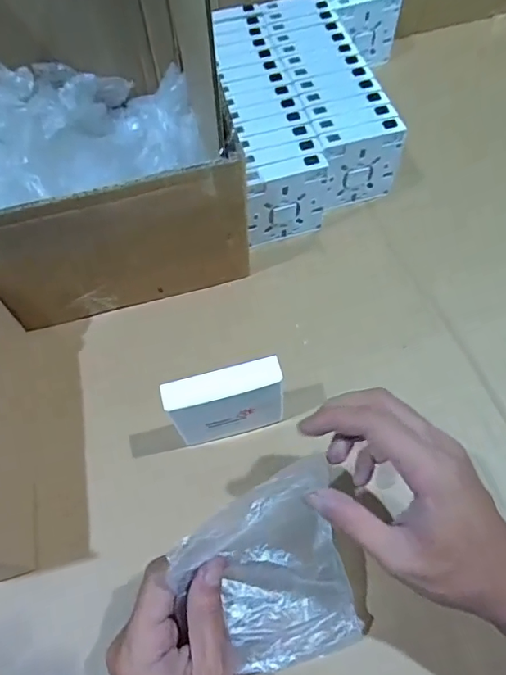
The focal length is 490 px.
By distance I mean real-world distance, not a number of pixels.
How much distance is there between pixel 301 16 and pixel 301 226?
0.842 feet

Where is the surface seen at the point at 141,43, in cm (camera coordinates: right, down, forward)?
(-13.1, -34.6, 57.6)

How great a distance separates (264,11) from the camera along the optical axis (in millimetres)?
569

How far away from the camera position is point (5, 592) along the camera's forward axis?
36.8 cm

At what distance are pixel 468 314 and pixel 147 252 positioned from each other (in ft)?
1.004

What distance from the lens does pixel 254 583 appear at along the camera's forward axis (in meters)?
0.312

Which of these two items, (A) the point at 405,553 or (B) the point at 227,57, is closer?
(A) the point at 405,553

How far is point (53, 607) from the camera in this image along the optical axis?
0.361 metres

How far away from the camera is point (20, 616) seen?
0.360m

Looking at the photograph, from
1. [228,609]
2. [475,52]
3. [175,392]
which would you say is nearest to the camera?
[228,609]

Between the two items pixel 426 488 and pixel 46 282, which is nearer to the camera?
pixel 426 488

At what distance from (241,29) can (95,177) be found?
0.258 meters

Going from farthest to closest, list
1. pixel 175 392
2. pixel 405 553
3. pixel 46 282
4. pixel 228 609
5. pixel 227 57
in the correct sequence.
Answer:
1. pixel 227 57
2. pixel 46 282
3. pixel 175 392
4. pixel 228 609
5. pixel 405 553

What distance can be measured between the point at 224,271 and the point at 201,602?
29.0 centimetres

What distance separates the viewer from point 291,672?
0.330 m

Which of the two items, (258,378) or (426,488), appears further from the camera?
(258,378)

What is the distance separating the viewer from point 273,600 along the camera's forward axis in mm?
312

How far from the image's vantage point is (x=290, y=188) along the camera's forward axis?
464 mm

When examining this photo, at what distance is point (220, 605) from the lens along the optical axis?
0.975 feet

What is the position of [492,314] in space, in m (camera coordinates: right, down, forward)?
(0.223, -0.021, 0.456)

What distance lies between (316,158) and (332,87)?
0.356ft

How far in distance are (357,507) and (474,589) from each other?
69mm

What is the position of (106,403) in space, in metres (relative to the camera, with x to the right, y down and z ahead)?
(-0.131, 0.059, 0.435)
